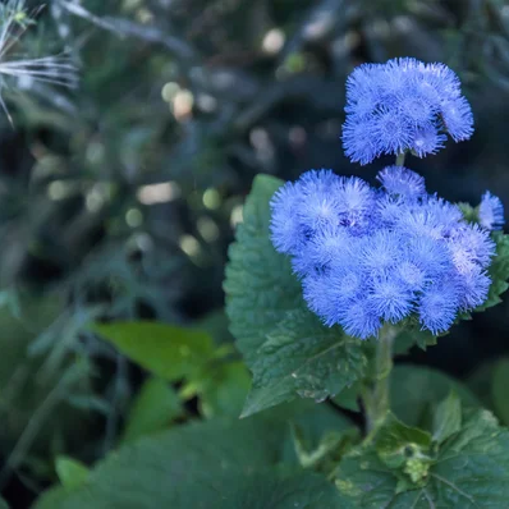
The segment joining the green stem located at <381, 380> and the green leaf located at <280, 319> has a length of 32mm.
